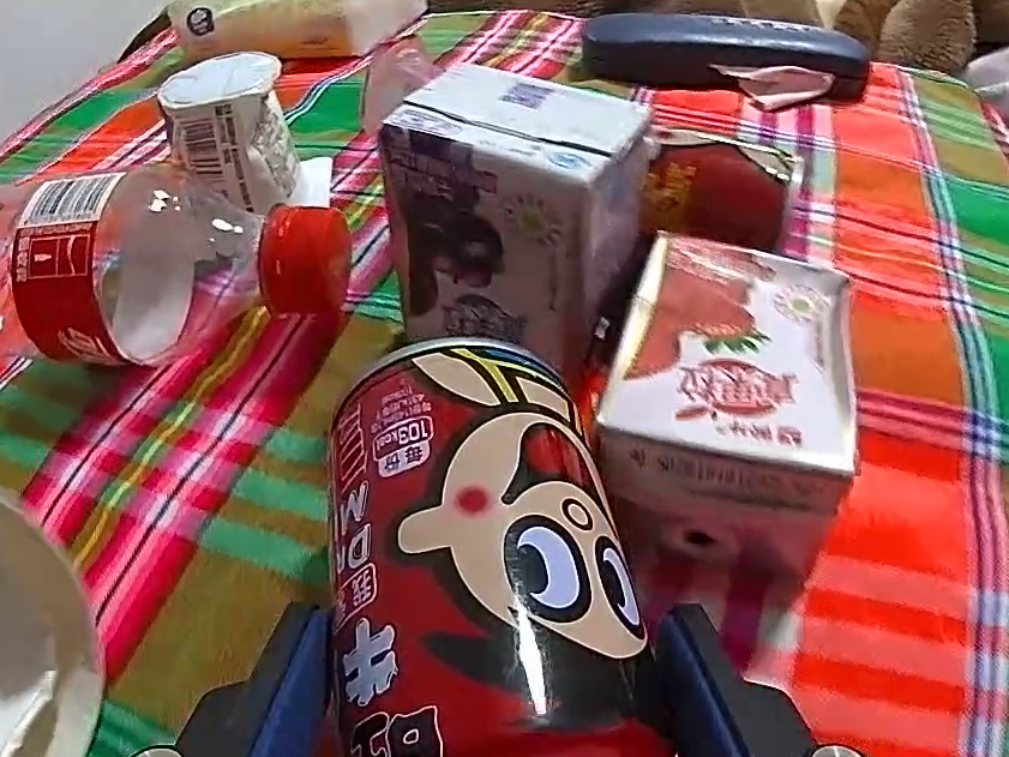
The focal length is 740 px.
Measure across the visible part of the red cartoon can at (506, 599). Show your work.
True size: about 4.5 cm
Opposite edges: (332, 638), (629, 573)
Size in the image = sqrt((629 - 332)^2 + (638 - 573)^2) = 304 px
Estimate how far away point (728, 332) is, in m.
0.150
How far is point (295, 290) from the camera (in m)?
0.184
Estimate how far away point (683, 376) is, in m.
0.141
